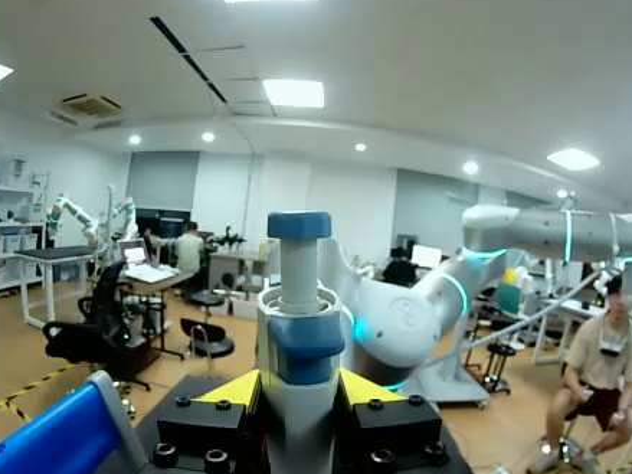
Checking the surface at (x=128, y=74) against the surface at (x=177, y=104), the one with less depth is the surface at (x=128, y=74).
In this photo, of the surface at (x=105, y=153) and the surface at (x=141, y=347), the more distant one is the surface at (x=105, y=153).
Depth comparison of the surface at (x=170, y=200) and the surface at (x=121, y=281): the farther is the surface at (x=170, y=200).
